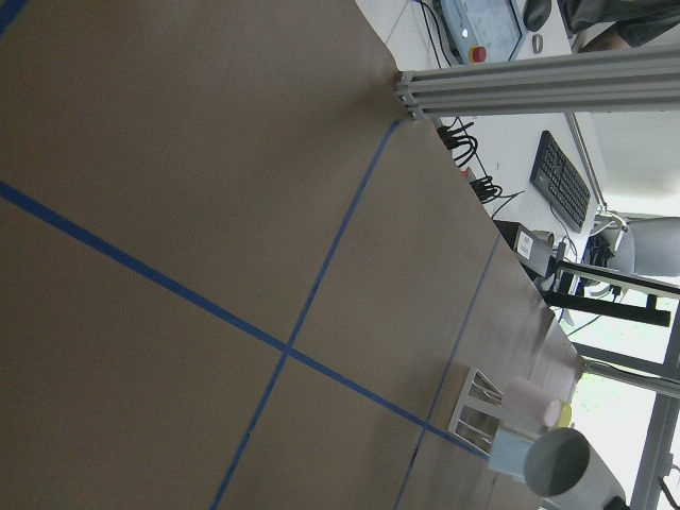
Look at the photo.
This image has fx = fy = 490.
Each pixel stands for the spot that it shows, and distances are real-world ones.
Operator: how far is it pixel (x=98, y=16) to pixel (x=119, y=313)
Round it. Write numbers in words.
Robot: Twenty-five centimetres.
Operator: How far does the camera sit from pixel (x=292, y=323)? Round it. Write numbers in words.
Robot: Sixty-one centimetres.
Operator: I want to know how far pixel (x=214, y=202) is from the camera. Round it. Write numbers in words.
Robot: Fifty centimetres.
Operator: I need to know which of pixel (x=339, y=351) and pixel (x=119, y=313) is farther from the camera.
Robot: Pixel (x=339, y=351).
Operator: From this vantage point, how far off is pixel (x=157, y=475)? Round it. Write numbers in words.
Robot: Fifty centimetres.
Operator: How far apart are pixel (x=292, y=323) and pixel (x=339, y=351) in real space, point to point? Round it. Write numbers in words.
Robot: Ten centimetres.
Operator: Can you see whether pixel (x=98, y=16) or pixel (x=305, y=238) is farther from the camera?
Robot: Pixel (x=305, y=238).
